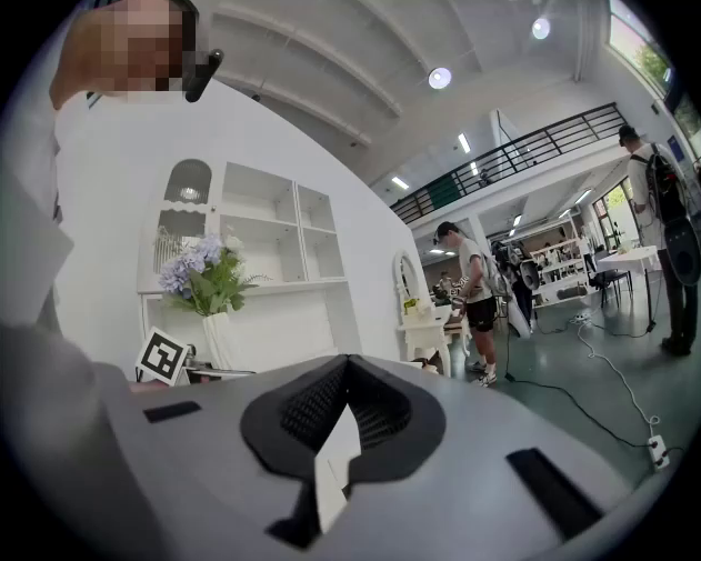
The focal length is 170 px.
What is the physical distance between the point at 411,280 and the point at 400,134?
15.696ft

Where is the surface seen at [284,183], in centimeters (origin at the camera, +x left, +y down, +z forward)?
(39.9, -58.5, 89.5)

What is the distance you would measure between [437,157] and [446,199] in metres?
2.170

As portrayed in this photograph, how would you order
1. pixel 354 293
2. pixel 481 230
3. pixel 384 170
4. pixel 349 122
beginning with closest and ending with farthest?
pixel 354 293, pixel 481 230, pixel 349 122, pixel 384 170

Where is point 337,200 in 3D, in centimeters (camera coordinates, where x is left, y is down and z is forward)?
(12.9, -77.0, 151.8)

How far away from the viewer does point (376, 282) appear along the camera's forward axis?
1638 mm

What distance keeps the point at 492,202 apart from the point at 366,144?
153.98 inches

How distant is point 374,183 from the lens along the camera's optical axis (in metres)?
5.041

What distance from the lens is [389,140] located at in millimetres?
4173

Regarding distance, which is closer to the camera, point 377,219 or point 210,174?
point 210,174

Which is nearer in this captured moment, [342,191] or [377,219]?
[342,191]

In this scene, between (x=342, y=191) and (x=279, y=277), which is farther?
(x=342, y=191)

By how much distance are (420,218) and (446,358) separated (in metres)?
3.724

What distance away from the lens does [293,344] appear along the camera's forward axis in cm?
96.2

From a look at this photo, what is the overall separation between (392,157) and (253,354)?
5837mm

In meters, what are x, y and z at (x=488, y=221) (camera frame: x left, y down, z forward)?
(-3.864, -1.625, 3.768)

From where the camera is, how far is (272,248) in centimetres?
98.2

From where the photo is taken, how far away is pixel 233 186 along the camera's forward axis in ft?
2.543

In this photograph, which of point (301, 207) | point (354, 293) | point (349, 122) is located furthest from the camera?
point (349, 122)

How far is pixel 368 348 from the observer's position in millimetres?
1342

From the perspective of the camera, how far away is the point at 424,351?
6.567ft

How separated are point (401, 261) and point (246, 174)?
1843 millimetres

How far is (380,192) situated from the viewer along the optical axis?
18.185ft
